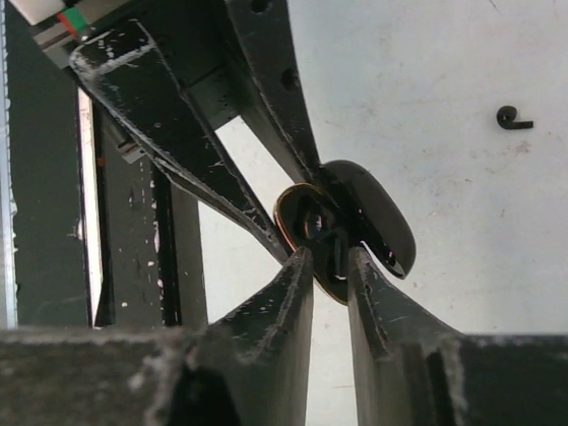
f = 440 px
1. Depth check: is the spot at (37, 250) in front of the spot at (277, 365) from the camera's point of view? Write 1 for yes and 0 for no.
0
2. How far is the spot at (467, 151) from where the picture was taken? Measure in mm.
337
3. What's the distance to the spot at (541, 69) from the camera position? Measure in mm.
333
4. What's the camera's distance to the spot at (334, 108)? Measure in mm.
355
